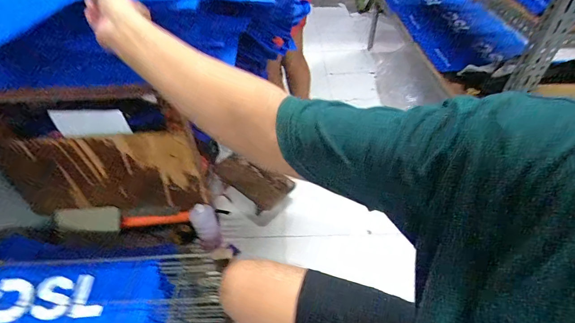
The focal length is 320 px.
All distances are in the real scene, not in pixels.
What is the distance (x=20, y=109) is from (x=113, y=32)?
0.694m

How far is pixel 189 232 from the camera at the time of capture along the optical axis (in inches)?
49.79

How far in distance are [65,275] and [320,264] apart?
840mm

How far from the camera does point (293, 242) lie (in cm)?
127.4

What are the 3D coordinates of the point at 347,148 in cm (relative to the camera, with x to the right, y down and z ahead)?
(5.8, -1.2, 30.9)

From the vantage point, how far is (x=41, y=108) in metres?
0.864

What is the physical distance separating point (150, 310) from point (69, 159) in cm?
59.1

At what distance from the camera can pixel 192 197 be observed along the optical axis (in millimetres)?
1118

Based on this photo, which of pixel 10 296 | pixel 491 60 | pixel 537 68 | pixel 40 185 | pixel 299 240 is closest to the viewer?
pixel 10 296

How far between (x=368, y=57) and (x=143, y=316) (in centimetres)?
199.9

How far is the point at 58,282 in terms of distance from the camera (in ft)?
2.312

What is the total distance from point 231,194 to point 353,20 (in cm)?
196.6

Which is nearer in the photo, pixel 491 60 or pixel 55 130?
pixel 55 130

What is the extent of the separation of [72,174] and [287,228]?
0.771 m

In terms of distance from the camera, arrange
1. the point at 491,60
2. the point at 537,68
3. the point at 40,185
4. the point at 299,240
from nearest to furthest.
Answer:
1. the point at 537,68
2. the point at 40,185
3. the point at 299,240
4. the point at 491,60

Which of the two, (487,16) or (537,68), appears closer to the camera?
(537,68)

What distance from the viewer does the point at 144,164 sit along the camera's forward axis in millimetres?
1017

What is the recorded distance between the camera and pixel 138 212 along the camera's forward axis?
3.772ft

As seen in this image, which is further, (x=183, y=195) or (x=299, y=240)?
(x=299, y=240)

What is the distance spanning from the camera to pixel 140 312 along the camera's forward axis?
2.189 ft

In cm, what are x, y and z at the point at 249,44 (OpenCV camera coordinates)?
(-8.7, -27.0, 73.3)

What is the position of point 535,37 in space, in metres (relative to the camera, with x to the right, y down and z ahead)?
(0.651, -0.326, 0.837)

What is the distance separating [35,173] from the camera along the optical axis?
39.47 inches
